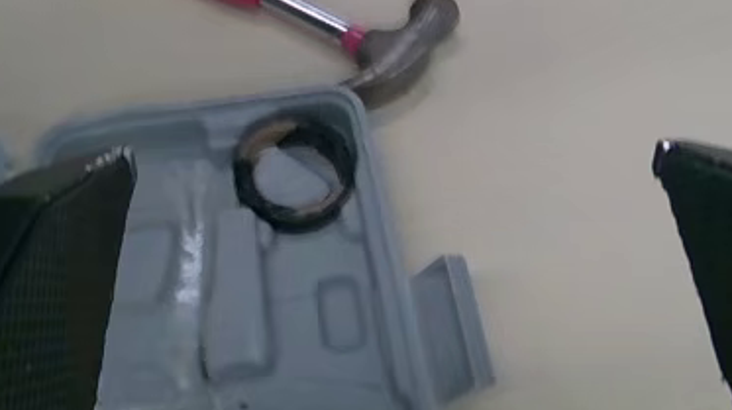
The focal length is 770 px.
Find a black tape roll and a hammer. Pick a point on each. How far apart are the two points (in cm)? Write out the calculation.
Black tape roll: pixel (281, 132), depth ≈ 28.3 cm
Hammer: pixel (393, 55), depth ≈ 30.2 cm
Gap in the image plane ≈ 5.2 cm
Depth gap = 30.2 − 28.3 = 1.9 cm
Total distance = √(gap in the image plane² + depth gap²) = √(5.2² + 1.9²) = 5.5 cm
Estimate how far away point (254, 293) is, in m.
0.249
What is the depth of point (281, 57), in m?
0.322
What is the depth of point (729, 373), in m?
0.086
